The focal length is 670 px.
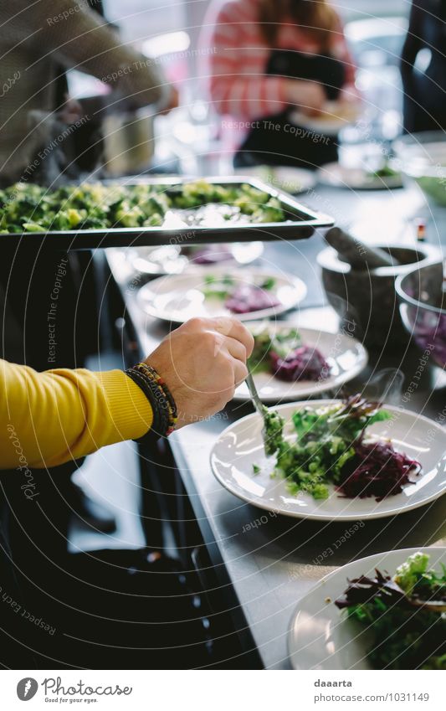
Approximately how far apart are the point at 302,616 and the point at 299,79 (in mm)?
2127

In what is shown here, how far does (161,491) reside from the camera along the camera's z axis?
1311mm

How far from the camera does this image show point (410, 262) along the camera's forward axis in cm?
105

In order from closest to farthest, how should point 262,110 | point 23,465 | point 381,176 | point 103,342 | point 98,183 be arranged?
point 23,465, point 98,183, point 103,342, point 381,176, point 262,110

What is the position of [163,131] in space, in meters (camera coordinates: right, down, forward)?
(-0.29, -1.09, 3.25)

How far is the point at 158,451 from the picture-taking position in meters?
1.20

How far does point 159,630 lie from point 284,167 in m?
1.47

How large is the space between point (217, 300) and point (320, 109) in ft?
4.19

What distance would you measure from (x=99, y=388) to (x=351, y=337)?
47cm

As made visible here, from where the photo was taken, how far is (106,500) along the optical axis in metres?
1.11

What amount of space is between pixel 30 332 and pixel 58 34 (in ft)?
1.58

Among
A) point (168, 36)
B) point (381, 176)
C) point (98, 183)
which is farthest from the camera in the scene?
point (168, 36)

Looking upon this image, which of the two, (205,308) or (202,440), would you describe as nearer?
(202,440)

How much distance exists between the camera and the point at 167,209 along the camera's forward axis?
100 centimetres

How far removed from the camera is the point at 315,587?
1.75ft

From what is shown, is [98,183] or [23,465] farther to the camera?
[98,183]

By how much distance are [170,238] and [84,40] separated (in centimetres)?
54

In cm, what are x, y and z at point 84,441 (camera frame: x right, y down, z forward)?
(-13, 8, 63)

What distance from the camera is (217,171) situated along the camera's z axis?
2.85 m

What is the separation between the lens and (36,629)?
808mm

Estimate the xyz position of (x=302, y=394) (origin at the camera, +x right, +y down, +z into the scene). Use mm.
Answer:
(102, 49, 851)

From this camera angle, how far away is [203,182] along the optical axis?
3.46 ft

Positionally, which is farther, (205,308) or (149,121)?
(149,121)
